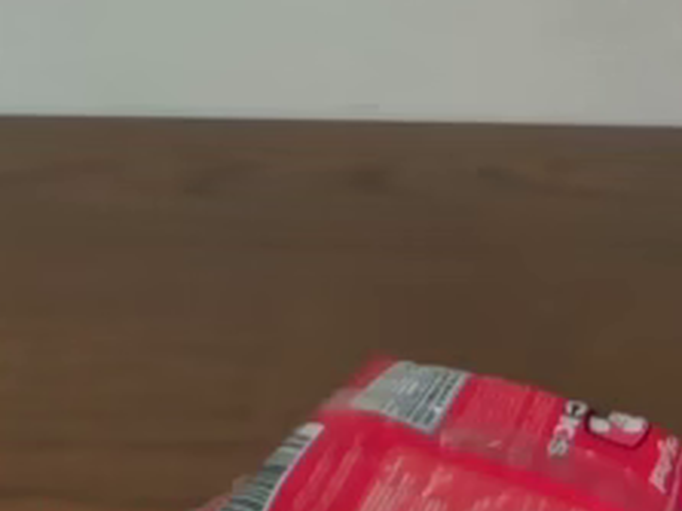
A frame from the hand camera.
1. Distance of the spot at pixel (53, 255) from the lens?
18.0 inches
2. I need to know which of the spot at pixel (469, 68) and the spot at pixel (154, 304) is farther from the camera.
the spot at pixel (469, 68)
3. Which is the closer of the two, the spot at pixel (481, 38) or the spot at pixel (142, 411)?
the spot at pixel (142, 411)
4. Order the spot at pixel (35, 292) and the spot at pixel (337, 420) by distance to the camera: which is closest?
the spot at pixel (337, 420)
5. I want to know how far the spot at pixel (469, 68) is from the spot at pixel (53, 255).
11.2 inches
